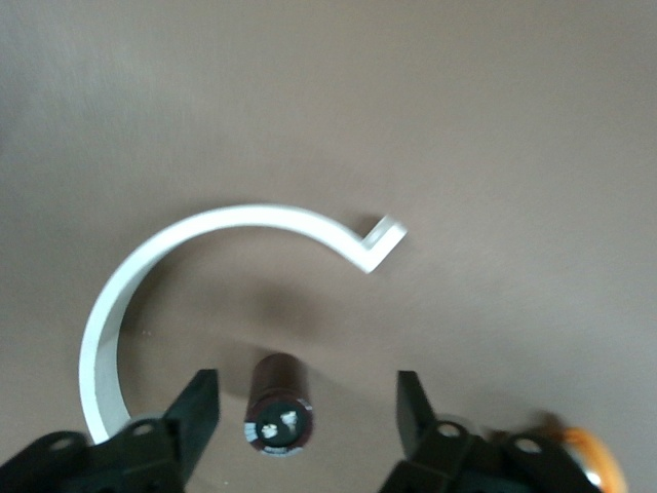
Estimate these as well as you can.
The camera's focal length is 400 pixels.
Operator: How much should the claw move across and up or down to aim at the orange-capped button @ <590, 460>? Use a full sentence.
Robot: The sideways and vertical offset from the gripper's axis to the orange-capped button @ <590, 460> is 14.5 cm to the right and 5.0 cm down.
Operator: To get the tool pointing straight at the capacitor @ <279, 404>, which way do I go and by how much? Use a full sentence.
Robot: To center the capacitor @ <279, 404> on the tool axis, the gripper moves 1.1 cm to the left and 0.0 cm down.
Operator: How far ahead, along the approach direction, is the orange-capped button @ <590, 460> from the gripper fingers? Use a full sentence.
Robot: Projected onto the approach axis, the distance from the fingertips to the orange-capped button @ <590, 460> comes to 3.7 cm.
